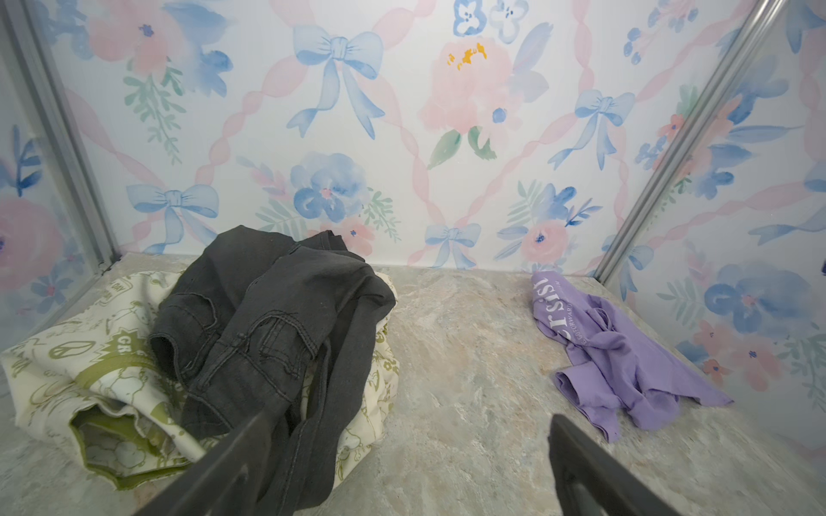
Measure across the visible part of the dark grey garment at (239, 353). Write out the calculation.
Physical size ≈ 21.7 cm
Edges: (155, 324), (361, 395)
Size in the image = √((361 - 155)² + (395 - 324)²) = 218 px
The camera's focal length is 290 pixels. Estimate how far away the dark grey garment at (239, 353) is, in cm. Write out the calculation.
Distance = focal length × physical size / size in the image = 290 × 21.7 / 218 = 28.9 cm
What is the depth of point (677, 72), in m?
0.614
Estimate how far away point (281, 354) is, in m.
0.280
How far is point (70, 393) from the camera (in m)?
0.263
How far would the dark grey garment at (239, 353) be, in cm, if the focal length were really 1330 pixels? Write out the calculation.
Distance = focal length × physical size / size in the image = 1330 × 21.7 / 218 = 132.4 cm
